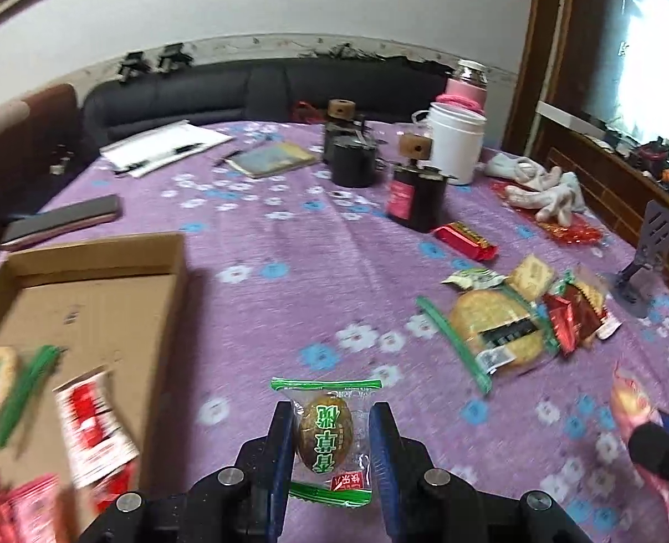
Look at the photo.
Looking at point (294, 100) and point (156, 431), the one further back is point (294, 100).
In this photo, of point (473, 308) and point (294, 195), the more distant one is point (294, 195).
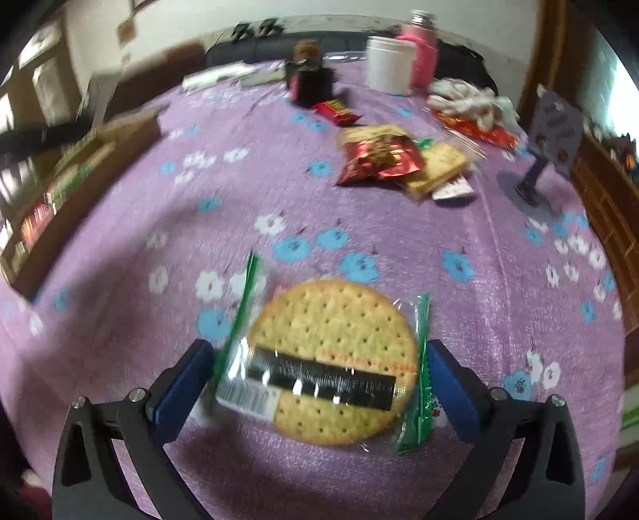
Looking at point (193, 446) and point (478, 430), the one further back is point (193, 446).
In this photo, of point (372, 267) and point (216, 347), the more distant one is point (372, 267).
